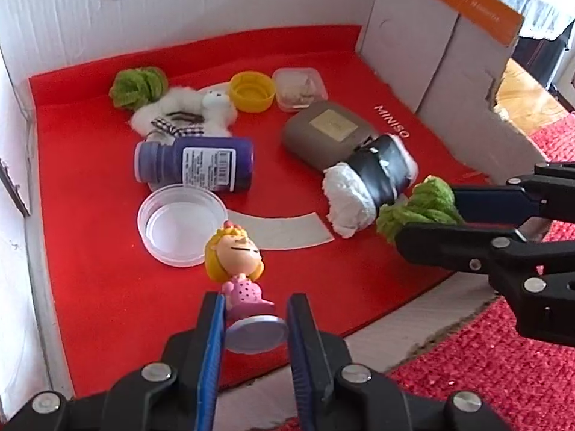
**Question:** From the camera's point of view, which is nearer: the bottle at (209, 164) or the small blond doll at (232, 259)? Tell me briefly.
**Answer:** The small blond doll is nearer the lens.

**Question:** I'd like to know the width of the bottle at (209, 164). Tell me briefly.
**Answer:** Just about 23mm.

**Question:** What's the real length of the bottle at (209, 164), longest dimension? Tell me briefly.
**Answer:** Around 58mm, longest side.

